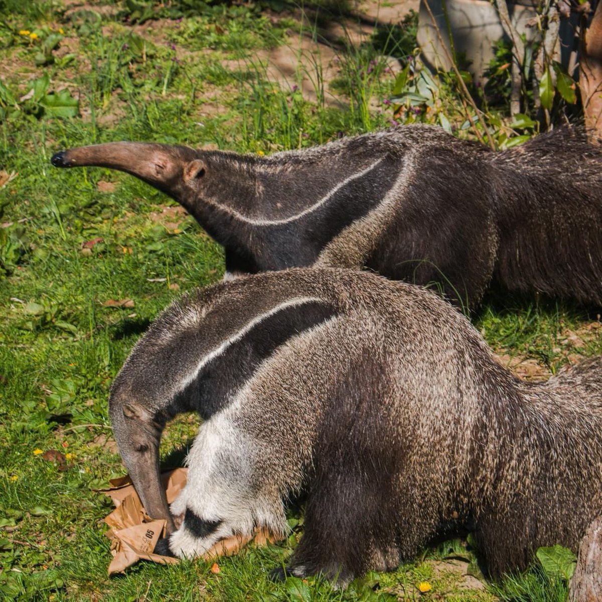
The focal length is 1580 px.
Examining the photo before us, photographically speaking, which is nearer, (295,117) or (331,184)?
(331,184)

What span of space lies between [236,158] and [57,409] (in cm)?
232

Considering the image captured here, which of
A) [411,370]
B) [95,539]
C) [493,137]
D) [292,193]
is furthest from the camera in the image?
[493,137]

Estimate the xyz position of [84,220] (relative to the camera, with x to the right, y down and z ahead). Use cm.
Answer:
(-216, -80, 1578)

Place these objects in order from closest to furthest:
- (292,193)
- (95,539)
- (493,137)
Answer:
(95,539)
(292,193)
(493,137)

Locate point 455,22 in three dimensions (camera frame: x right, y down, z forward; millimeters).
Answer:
(1719, -3095, 17594)

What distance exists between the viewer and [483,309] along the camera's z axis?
1305 cm

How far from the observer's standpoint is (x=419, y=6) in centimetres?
1902

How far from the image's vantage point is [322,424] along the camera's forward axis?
8172 millimetres

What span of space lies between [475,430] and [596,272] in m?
4.38

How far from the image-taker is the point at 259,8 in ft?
73.5

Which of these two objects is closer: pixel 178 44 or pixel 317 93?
pixel 317 93

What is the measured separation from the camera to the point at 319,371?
8094mm

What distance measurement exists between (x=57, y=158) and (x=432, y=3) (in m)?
8.46

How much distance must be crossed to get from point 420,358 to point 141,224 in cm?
816

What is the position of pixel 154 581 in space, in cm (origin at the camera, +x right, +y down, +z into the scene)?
(-81, 156, 880)

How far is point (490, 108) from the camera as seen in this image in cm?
1758

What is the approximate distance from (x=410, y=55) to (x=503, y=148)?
67.9 inches

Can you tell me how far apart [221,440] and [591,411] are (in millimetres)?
1911

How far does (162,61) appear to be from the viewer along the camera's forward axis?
20.2 metres

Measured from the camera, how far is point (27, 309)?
13.4 metres

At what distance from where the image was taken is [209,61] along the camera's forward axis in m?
20.4
